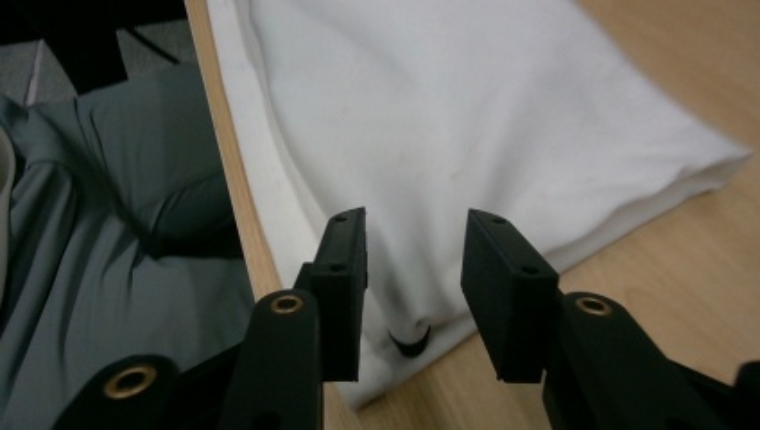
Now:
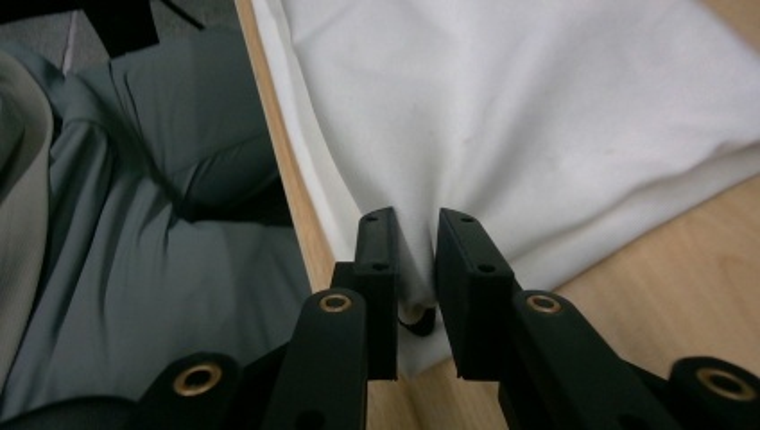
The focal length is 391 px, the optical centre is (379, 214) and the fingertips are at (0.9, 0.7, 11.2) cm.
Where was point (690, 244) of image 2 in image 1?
[602, 277]
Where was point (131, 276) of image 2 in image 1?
[94, 317]
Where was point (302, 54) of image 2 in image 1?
[276, 102]
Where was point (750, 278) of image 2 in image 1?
[650, 307]
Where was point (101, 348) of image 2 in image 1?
[60, 394]
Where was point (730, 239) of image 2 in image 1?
[635, 272]
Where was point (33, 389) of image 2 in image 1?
out of view
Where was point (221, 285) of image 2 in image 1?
[185, 323]
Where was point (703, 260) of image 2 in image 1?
[612, 292]
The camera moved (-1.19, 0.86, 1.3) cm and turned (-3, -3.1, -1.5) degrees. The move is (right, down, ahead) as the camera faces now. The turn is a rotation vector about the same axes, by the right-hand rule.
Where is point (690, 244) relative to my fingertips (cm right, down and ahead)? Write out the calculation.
Same point in image 1: (602, 277)
Lens distortion: small
Without the rotation = (602, 277) rotated by (3, 3.1, 1.5) degrees = (628, 264)
Shift in x = 628 - 690 = -62 px
Pixels from centre = 628 - 379 = 249 px
Depth = (focal length × move right - pixels from centre × move ahead) / shift = (391 × (-1.19) - 249 × 1.3) / (-62) = (-465.29 - 323.7) / (-62) = -788.99 / (-62) = 12.7 cm
Right of the camera = (x - centre x) × depth / focal length = (690 - 379) × 12.7 / 391 = 10.1 cm
Down from the camera = (y - centre y) × depth / focal length = (244 - 214) × 12.7 / 391 = 1.0 cm
Offset = (right, down, depth) - fingertips = (10.1, 1.0, 12.7) - (0.9, 0.7, 11.2) = (9.2, 0.3, 1.5) cm
Would closing now pinch that exact spot? no
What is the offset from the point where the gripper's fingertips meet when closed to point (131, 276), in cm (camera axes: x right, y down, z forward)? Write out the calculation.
Same point in image 1: (94, 317)
Lens distortion: small
Without the rotation = (94, 317) rotated by (3, 3.1, 1.5) degrees = (126, 285)
Shift in y = 285 - 276 = 9 px, too small to triangulate
Estimated depth ≈ 24.4 cm
Right of the camera = (x - centre x) × depth / focal length = (131 - 379) × 24.4 / 391 = -15.5 cm
Down from the camera = (y - centre y) × depth / focal length = (276 - 214) × 24.4 / 391 = 3.9 cm
Offset = (right, down, depth) - fingertips = (-15.5, 3.9, 24.4) - (0.9, 0.7, 11.2) = (-16.4, 3.2, 13.2) cm
Would closing now pinch that exact spot? no
